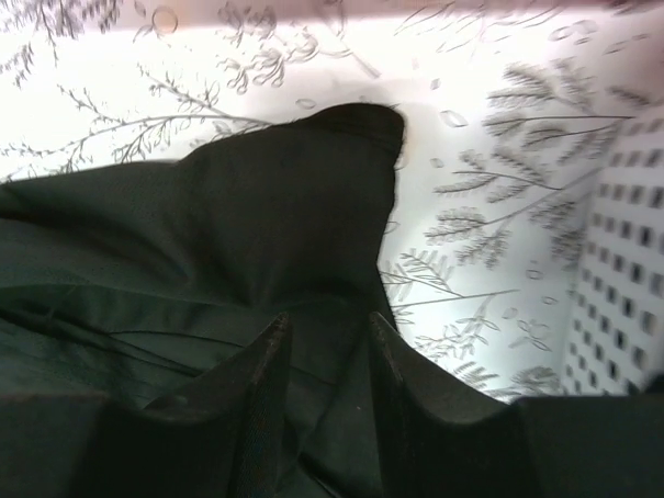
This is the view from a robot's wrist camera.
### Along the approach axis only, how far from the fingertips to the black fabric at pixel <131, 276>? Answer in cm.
Approximately 1.7 cm.

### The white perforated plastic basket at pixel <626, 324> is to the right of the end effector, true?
Yes.

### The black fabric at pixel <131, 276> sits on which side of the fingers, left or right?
Left.

